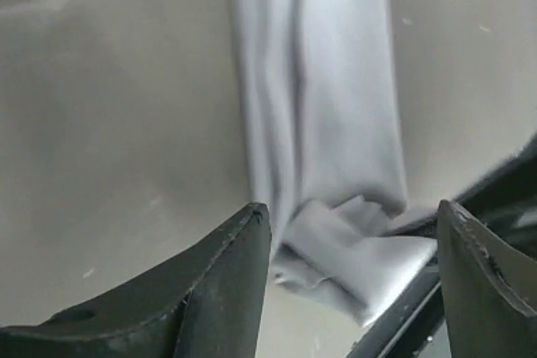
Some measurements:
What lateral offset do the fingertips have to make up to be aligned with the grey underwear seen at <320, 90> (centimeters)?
left 1.3 centimeters
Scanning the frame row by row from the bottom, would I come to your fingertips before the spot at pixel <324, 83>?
yes
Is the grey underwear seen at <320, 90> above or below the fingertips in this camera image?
above
